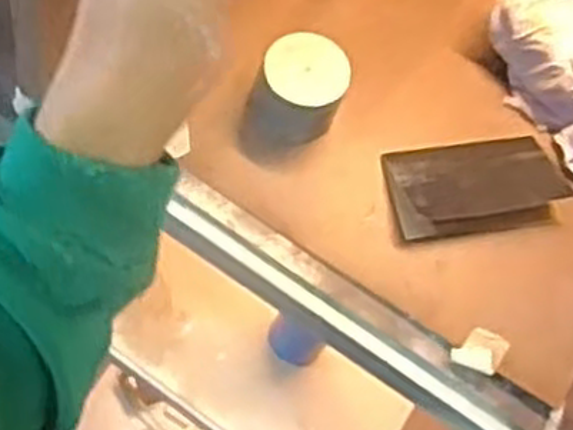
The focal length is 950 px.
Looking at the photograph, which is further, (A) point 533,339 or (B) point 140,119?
(A) point 533,339

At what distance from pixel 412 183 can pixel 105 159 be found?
44.4cm

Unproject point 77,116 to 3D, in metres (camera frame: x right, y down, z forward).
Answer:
(-0.064, -0.030, 0.288)

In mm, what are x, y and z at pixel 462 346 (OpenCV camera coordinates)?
(113, 88, 699)

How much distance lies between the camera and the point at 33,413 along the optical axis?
35.1 cm

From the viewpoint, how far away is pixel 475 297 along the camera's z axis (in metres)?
0.730

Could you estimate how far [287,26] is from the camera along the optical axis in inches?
31.94

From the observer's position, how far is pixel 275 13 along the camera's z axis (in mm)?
814

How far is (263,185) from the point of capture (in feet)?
2.367

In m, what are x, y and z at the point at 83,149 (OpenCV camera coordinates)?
(-0.063, -0.021, 0.294)

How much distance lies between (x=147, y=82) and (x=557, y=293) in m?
0.513

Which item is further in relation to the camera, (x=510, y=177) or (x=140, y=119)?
(x=510, y=177)

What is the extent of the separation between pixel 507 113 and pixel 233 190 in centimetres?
22.2

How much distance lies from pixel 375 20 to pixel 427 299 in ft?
0.776

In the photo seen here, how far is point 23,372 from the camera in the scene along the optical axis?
34.0cm

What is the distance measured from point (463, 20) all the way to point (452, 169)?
13.4 cm

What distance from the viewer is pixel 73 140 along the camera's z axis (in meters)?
0.292

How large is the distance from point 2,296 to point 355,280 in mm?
425

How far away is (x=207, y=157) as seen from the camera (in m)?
0.716

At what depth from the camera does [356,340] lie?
702 millimetres
